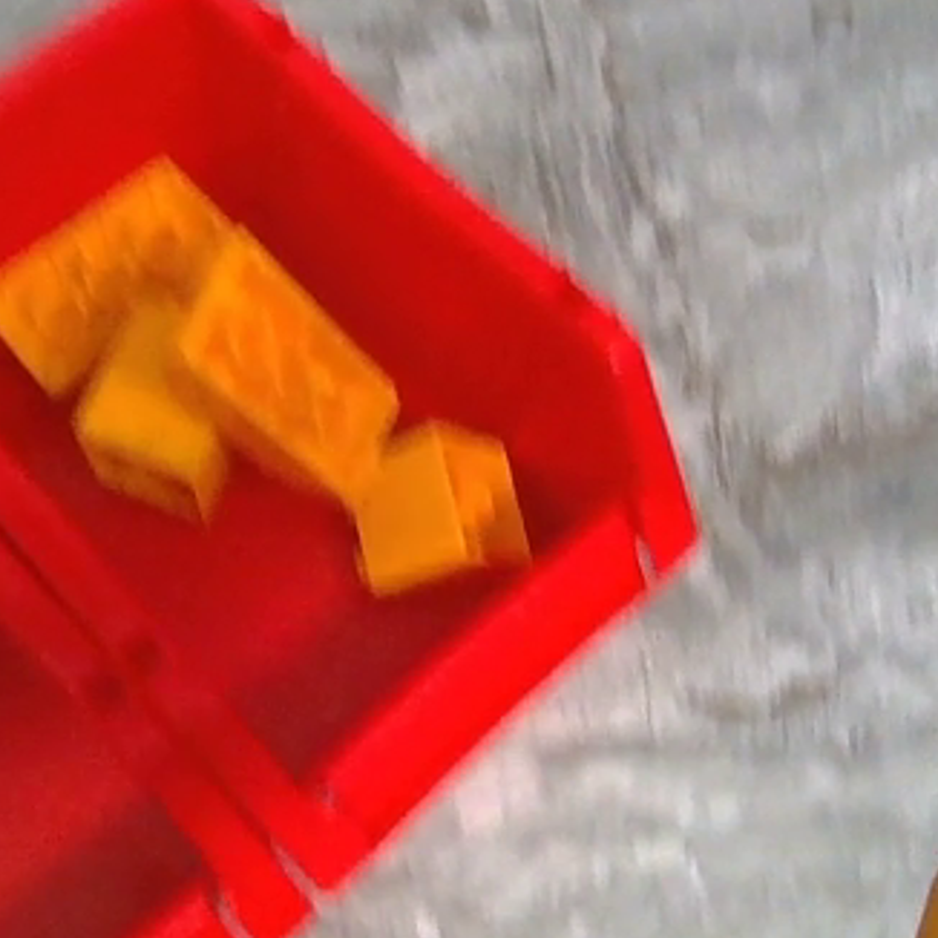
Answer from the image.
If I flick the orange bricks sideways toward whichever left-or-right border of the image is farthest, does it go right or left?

right

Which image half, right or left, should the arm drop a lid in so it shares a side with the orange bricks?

left

